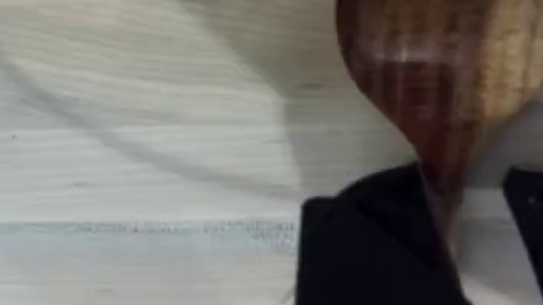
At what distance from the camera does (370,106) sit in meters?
0.19

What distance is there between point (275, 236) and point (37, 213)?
97mm

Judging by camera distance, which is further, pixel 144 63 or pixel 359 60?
pixel 144 63

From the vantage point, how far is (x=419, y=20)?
0.14 meters

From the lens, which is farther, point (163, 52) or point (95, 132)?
point (95, 132)

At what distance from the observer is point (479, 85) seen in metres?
0.15

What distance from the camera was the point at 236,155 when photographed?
210 millimetres

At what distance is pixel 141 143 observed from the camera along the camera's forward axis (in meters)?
0.21

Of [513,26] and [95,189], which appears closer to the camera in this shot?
[513,26]

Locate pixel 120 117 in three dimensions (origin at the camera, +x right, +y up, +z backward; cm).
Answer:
(-5.3, 1.3, -20.7)

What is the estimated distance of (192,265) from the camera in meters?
0.25

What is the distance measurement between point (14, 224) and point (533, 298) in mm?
221

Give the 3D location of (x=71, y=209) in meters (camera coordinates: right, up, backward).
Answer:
(-0.080, -0.023, -0.237)

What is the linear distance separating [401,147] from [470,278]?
0.08 m

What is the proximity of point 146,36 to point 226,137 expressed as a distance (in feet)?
0.15

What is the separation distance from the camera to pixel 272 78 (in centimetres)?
18.9

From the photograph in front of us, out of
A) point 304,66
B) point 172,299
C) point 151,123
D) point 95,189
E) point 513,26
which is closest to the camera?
point 513,26

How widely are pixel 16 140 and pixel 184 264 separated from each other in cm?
8.3

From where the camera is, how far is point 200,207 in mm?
228

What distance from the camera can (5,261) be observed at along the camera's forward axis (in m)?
0.26

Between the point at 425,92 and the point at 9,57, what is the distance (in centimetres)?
13.9

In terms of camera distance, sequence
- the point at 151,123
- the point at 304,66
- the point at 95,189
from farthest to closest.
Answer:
the point at 95,189, the point at 151,123, the point at 304,66

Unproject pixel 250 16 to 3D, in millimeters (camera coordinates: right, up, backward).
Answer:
(-6, 43, -177)
